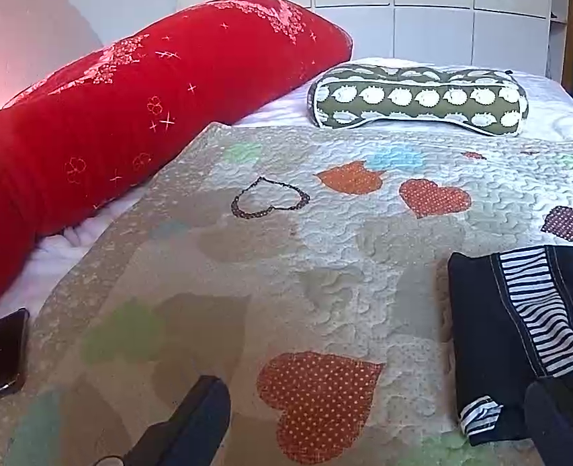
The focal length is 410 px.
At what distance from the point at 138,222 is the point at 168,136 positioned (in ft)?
0.629

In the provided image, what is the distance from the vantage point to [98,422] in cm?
26.2

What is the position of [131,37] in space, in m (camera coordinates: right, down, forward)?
(-0.331, -0.391, 0.732)

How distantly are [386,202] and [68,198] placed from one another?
0.421 m

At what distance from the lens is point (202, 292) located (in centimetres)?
38.5

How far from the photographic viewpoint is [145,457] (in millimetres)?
79

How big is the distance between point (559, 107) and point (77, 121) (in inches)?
40.97

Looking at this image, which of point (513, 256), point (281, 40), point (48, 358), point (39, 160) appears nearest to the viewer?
point (513, 256)

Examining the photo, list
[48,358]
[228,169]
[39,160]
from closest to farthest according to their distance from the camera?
[48,358], [39,160], [228,169]

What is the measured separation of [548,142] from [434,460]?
0.631m

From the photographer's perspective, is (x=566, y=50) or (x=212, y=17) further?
(x=566, y=50)

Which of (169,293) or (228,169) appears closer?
(169,293)

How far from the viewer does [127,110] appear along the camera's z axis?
57.4 centimetres

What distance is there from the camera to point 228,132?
774 millimetres

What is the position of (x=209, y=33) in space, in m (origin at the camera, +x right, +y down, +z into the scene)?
(-0.168, -0.388, 0.740)

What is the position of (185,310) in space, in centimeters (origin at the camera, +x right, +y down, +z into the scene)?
(-9.4, 6.8, 36.6)

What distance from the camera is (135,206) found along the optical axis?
22.91 inches

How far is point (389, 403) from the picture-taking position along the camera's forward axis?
0.252 metres

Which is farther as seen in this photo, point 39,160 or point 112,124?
point 112,124

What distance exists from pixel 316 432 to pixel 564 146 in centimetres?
65.4

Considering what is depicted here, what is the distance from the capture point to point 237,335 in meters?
0.331

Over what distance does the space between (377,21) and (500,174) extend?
1786 millimetres

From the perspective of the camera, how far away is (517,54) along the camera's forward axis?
5.968 feet
